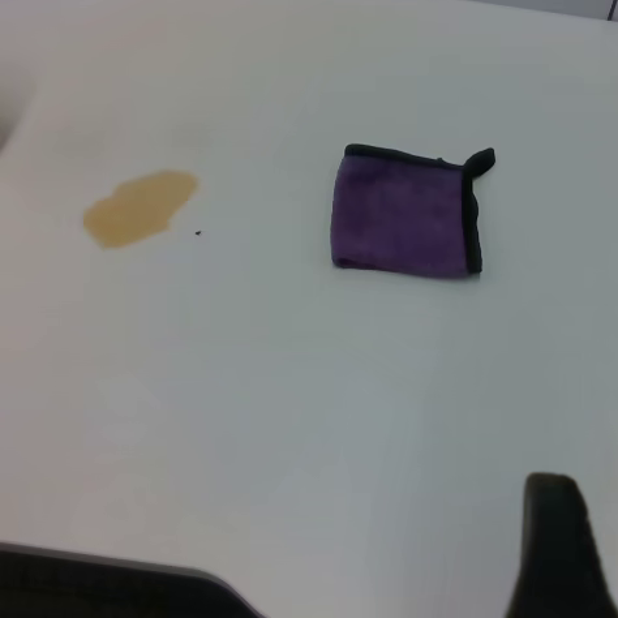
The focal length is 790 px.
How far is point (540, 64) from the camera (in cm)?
73.5
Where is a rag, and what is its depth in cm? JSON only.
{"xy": [404, 213], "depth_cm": 60.7}
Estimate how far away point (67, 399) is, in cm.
51.3
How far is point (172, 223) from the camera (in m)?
0.60
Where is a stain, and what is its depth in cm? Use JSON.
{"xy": [138, 207], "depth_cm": 60.5}
